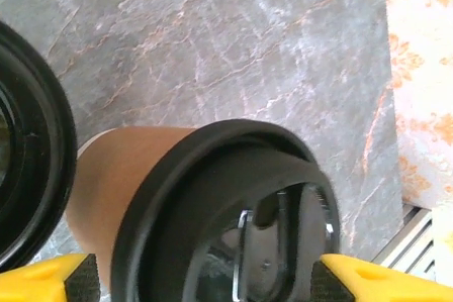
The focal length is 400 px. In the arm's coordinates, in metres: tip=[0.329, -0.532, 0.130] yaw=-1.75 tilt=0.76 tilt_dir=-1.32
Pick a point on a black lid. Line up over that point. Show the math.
Black lid: pixel (228, 225)
Going straight down, the gripper lands at: (181, 258)
Error right in the image ≈ 0.014 m
Error up in the image ≈ 0.006 m
Image right, in the arm's axes = (cos(yaw), sin(yaw)) = (cos(-1.75), sin(-1.75)) = (-0.178, -0.984)
Image up, in the arm's axes = (-sin(yaw), cos(yaw)) = (0.984, -0.178)
Move = error right × image right + error up × image up = 0.014 × (-0.178, -0.984) + 0.006 × (0.984, -0.178) = (0.003, -0.015) m
New position = tip + move = (0.329, -0.532) + (0.003, -0.015) = (0.332, -0.547) m
Distance to move = √(0.003² + (-0.015)²) = 0.015 m
Lined up before the move (within 0.02 m)? 0.015 < 0.02, so yes
